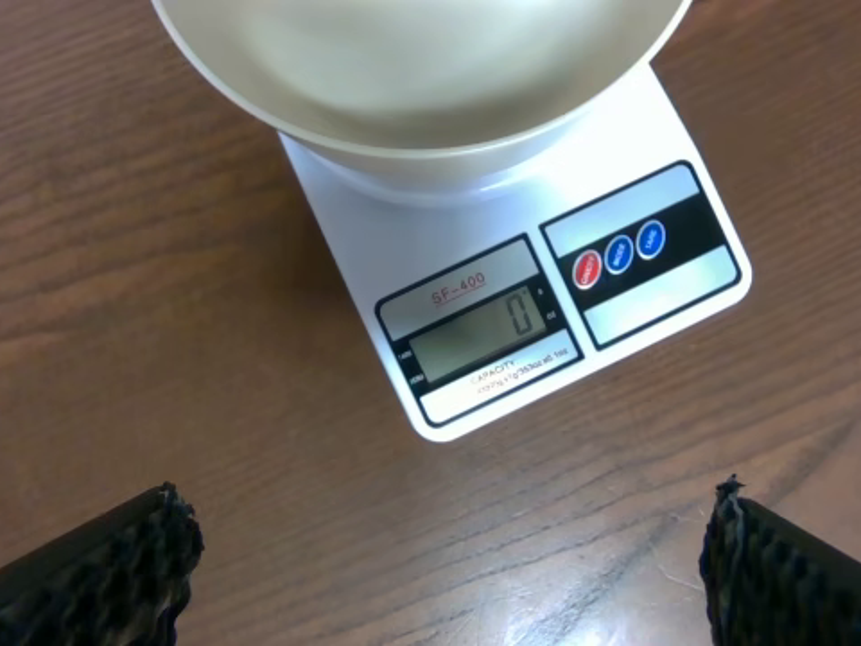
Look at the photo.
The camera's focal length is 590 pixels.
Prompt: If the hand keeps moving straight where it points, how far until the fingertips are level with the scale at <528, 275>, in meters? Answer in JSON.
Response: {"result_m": 0.146}

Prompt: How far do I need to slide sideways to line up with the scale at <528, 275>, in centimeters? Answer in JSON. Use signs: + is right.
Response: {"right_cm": 2.9}

